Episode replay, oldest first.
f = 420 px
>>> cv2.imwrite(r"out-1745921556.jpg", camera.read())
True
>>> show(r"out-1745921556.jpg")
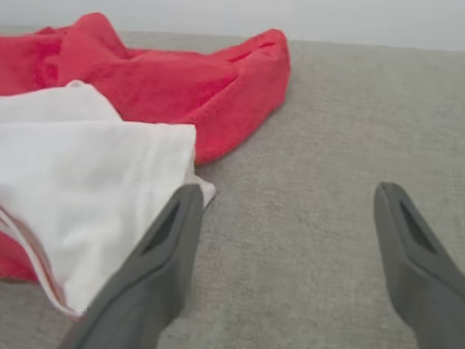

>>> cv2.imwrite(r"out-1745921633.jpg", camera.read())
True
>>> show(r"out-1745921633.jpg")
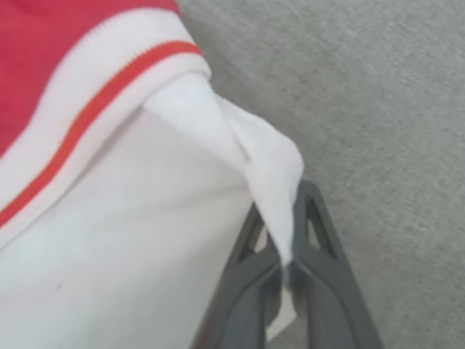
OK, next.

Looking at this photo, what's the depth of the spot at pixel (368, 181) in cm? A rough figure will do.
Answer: 16 cm.
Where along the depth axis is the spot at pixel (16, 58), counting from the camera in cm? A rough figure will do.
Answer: 13 cm.
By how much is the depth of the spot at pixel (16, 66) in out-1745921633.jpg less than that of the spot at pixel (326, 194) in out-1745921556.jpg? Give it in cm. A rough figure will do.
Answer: 10 cm.
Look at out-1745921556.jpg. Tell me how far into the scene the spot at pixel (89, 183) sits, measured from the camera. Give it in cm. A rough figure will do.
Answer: 17 cm.
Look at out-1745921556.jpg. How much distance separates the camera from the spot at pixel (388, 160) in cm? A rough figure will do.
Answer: 24 cm.
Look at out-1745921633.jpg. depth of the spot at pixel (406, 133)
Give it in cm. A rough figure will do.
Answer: 16 cm.
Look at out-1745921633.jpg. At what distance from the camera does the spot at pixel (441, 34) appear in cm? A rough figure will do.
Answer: 18 cm.
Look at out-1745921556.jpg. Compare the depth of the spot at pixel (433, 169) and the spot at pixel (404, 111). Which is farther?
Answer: The spot at pixel (404, 111).
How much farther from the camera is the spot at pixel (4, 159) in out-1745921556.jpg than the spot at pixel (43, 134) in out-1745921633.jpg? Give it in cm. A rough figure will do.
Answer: 4 cm.
